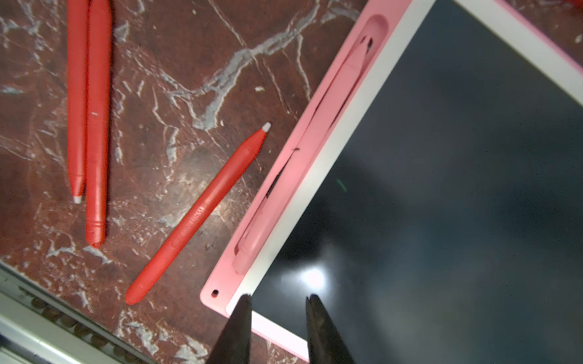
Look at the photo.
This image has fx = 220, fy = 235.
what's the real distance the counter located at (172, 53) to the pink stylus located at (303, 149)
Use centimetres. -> Straight line: 7.2 cm.
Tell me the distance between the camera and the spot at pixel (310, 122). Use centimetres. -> Around 10.4 cm.
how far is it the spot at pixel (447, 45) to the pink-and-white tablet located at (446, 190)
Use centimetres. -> Best guess: 6.2 cm.
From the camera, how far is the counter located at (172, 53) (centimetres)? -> That's 9.7 cm.
